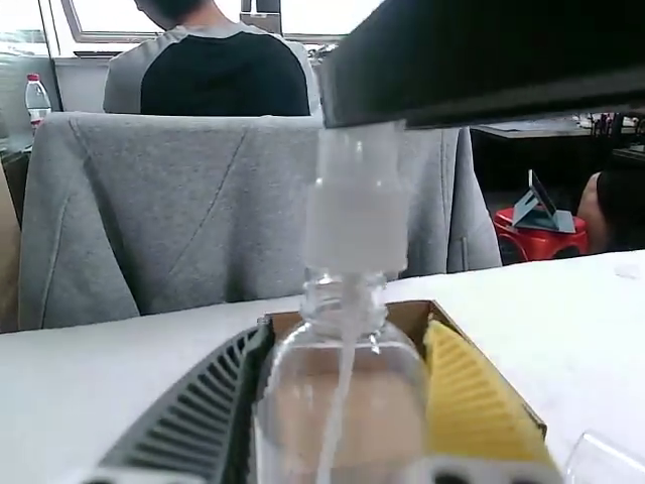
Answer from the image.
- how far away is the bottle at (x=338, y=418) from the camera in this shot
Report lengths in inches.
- About 3.9 inches.
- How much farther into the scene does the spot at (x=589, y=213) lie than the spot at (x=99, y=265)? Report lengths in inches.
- Looks like 42.5 inches.
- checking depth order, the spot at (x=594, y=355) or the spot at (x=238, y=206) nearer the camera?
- Closer: the spot at (x=594, y=355)
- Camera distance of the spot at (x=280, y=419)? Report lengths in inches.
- 4.1 inches from the camera.
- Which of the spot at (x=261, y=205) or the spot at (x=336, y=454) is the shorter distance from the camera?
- The spot at (x=336, y=454).
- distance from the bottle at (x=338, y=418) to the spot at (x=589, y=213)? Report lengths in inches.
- Roughly 66.3 inches in a straight line.
